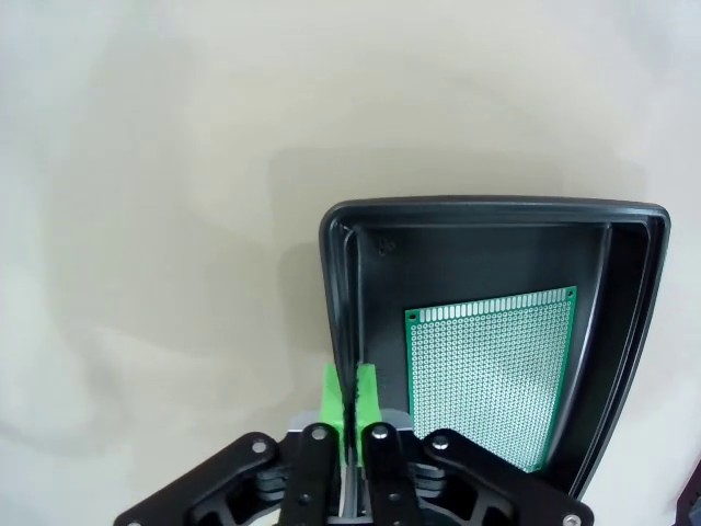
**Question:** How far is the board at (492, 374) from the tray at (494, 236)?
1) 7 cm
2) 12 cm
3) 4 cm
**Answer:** 1) 7 cm

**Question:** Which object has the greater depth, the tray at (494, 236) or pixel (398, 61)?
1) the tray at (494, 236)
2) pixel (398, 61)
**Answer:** 1) the tray at (494, 236)

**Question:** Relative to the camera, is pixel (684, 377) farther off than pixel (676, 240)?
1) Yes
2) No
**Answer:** 1) Yes

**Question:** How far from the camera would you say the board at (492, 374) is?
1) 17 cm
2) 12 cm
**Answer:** 1) 17 cm

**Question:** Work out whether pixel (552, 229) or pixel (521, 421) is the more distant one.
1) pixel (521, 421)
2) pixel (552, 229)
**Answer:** 1) pixel (521, 421)

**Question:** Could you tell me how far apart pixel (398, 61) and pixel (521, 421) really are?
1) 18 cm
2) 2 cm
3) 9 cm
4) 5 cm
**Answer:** 1) 18 cm

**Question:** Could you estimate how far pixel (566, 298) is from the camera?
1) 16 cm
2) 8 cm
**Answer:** 1) 16 cm

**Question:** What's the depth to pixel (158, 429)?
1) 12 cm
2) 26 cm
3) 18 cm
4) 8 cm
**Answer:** 3) 18 cm

